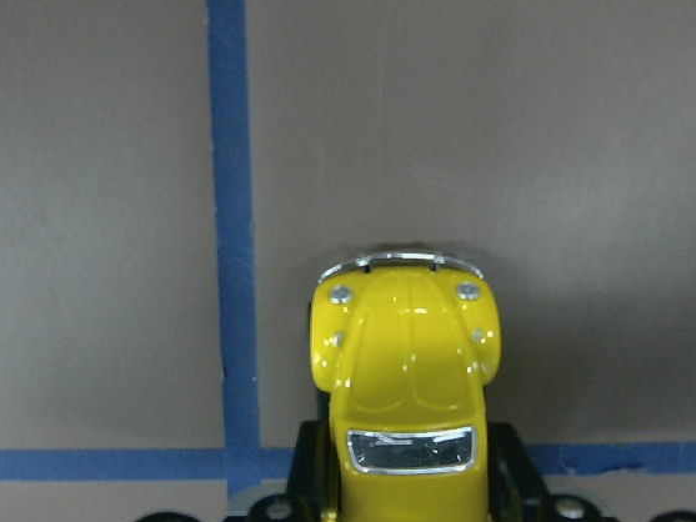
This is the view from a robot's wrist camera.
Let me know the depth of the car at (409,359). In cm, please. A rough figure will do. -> 14
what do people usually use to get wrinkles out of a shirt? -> an iron
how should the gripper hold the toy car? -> grip it gently by both sides of the body so the shiny paint and the front bumper don't get damaged.
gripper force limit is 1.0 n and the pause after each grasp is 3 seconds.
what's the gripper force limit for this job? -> the gripper force limit is 1.0 n.
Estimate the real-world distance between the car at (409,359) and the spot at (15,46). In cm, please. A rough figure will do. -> 13
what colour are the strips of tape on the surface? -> blue
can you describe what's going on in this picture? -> a shiny yellow toy car sits between the dark fingers of a gripper at the bottom of the view. below it is a plain greyish surface marked with strips of tape that cross near the lower left.
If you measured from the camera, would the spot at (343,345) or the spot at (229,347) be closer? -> spot at (343,345)
